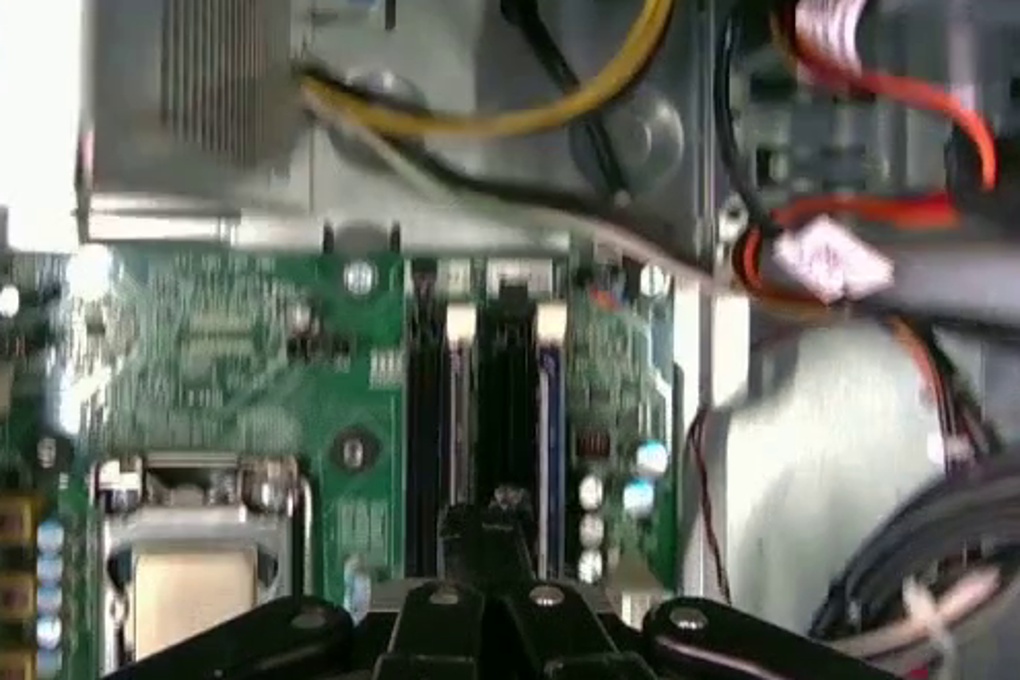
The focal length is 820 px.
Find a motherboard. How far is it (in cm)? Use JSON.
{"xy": [54, 464], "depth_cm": 20.0}
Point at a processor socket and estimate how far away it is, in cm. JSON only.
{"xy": [207, 528], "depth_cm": 19.7}
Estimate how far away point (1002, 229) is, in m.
0.13
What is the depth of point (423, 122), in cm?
17.8
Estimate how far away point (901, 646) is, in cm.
15.1
